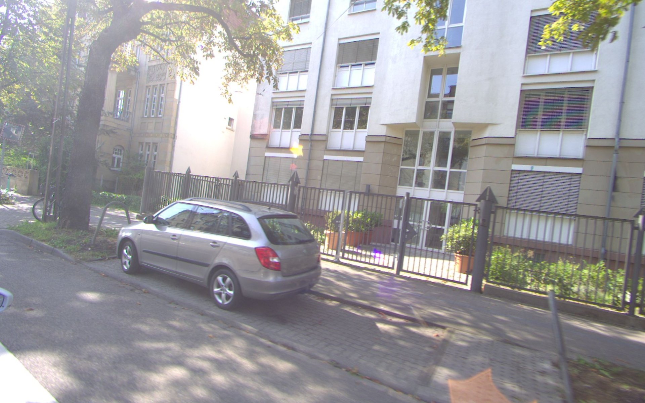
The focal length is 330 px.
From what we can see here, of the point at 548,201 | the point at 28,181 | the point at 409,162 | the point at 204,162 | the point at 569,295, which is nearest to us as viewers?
the point at 569,295

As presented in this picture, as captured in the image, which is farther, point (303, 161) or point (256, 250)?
point (303, 161)

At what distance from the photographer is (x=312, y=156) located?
16853 mm

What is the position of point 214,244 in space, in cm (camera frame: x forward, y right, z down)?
(492, -163, 49)

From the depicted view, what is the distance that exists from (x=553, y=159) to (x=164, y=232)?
506 inches

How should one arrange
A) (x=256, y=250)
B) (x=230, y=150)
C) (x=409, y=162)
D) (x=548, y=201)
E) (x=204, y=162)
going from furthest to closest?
(x=230, y=150) → (x=204, y=162) → (x=409, y=162) → (x=548, y=201) → (x=256, y=250)

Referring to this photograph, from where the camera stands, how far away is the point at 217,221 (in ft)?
16.4

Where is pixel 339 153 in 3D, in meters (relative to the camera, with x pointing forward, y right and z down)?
(16.13, 0.73, -2.68)

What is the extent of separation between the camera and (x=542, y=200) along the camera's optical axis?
12.0 m

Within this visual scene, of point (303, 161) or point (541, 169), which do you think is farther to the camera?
point (303, 161)

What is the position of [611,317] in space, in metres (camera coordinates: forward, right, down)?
(6.34, 5.50, 1.96)

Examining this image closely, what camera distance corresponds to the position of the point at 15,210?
40.9 ft

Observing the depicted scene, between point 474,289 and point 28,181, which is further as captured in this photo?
point 28,181

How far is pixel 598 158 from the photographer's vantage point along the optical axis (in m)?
11.3

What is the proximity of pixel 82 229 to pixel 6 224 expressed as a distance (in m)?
2.97

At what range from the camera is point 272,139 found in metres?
18.4

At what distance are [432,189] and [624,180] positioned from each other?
6.27m

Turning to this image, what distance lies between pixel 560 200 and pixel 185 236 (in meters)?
12.5

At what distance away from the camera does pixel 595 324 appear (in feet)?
20.1

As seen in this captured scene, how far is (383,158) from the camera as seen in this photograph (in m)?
15.0

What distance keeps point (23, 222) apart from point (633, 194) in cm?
1847

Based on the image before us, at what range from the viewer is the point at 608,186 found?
36.5 feet

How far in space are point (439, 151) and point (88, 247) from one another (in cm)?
1448
